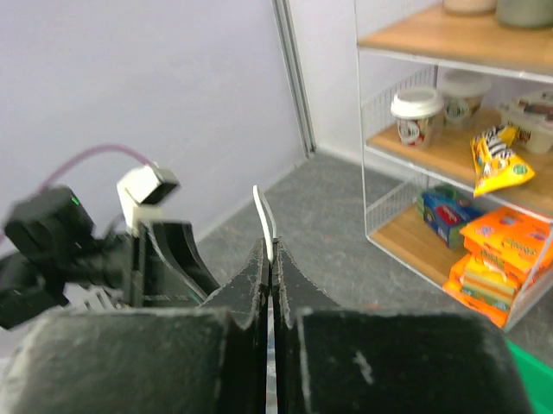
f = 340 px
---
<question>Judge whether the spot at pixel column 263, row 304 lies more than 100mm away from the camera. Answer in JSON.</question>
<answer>{"answer": false}</answer>
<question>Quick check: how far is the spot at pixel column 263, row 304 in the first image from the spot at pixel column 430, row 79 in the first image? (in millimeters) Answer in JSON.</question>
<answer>{"answer_mm": 682}</answer>
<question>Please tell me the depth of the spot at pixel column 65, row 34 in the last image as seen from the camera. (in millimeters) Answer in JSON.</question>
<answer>{"answer_mm": 588}</answer>
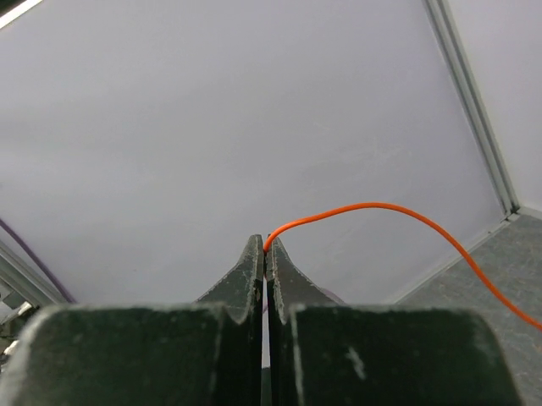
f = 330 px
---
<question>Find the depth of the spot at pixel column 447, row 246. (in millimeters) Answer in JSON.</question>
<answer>{"answer_mm": 889}</answer>
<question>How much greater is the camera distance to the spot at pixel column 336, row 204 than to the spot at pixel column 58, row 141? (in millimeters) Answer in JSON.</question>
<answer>{"answer_mm": 162}</answer>
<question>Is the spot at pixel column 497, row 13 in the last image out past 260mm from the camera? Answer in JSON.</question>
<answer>{"answer": true}</answer>
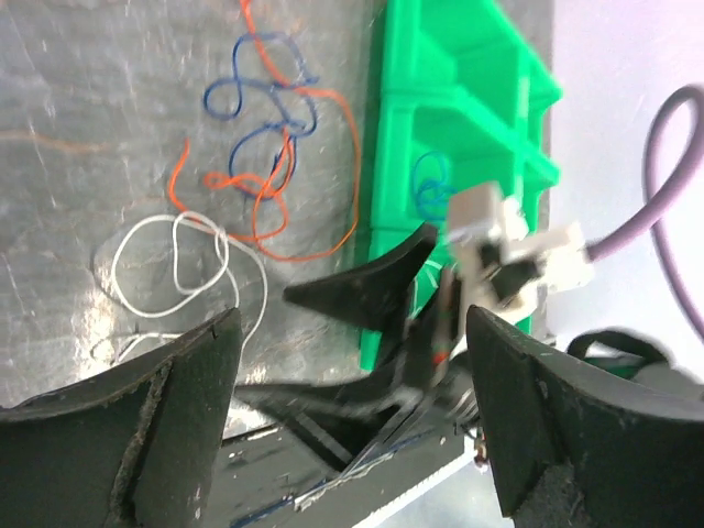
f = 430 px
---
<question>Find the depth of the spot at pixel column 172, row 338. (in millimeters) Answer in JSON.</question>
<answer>{"answer_mm": 266}</answer>
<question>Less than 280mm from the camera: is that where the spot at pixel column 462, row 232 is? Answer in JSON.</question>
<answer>{"answer": true}</answer>
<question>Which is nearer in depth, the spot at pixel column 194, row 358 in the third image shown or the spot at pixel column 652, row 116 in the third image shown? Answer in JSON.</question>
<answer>{"answer": "spot at pixel column 194, row 358 in the third image shown"}</answer>
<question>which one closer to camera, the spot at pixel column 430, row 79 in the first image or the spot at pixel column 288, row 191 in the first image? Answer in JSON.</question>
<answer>{"answer": "spot at pixel column 430, row 79 in the first image"}</answer>
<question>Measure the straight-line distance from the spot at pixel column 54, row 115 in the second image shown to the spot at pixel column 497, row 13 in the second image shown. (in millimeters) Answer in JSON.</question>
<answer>{"answer_mm": 844}</answer>
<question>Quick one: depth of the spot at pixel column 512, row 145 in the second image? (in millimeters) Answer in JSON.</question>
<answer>{"answer_mm": 759}</answer>
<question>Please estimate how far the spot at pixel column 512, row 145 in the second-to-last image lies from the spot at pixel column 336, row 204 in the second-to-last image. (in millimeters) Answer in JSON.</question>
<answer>{"answer_mm": 428}</answer>
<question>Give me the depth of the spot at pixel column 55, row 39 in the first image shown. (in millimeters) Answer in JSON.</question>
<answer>{"answer_mm": 581}</answer>
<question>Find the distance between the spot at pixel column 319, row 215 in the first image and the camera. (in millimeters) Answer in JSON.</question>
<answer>{"answer_mm": 835}</answer>
